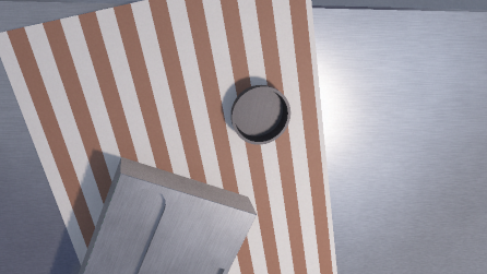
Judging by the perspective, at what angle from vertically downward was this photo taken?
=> 24°
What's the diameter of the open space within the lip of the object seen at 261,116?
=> 4.9 centimetres
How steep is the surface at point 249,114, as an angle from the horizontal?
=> 0°
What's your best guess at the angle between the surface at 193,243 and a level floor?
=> 0°
